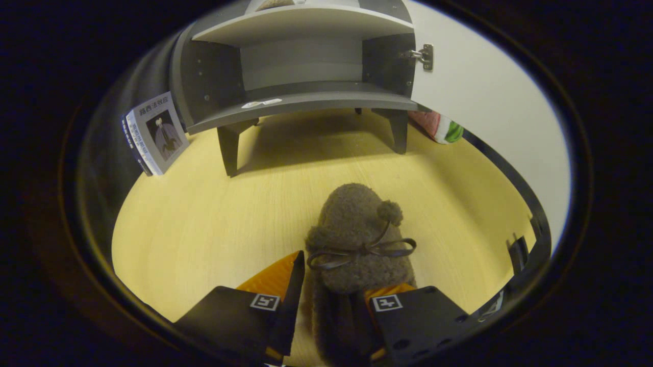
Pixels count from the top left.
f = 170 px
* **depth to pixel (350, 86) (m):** 0.291
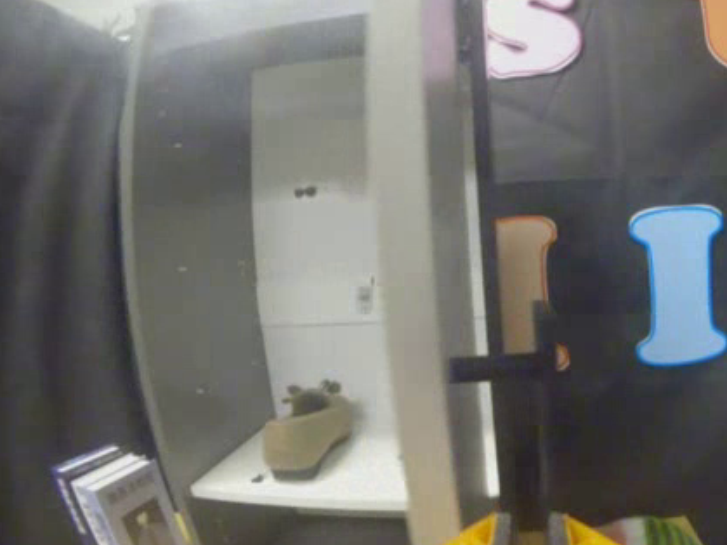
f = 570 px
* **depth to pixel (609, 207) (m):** 0.770
